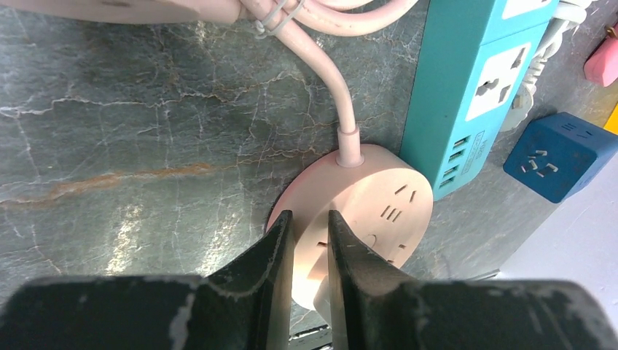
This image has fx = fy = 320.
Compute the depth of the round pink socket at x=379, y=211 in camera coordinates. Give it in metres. roughly 0.163 m
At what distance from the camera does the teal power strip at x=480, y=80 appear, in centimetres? roughly 14.3 cm
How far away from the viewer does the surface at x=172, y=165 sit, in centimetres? roughly 12.1 cm
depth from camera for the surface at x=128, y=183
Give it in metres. roughly 0.116 m
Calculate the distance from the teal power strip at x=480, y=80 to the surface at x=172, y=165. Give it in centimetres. roughly 13.8 cm
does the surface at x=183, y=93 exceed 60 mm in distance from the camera yes
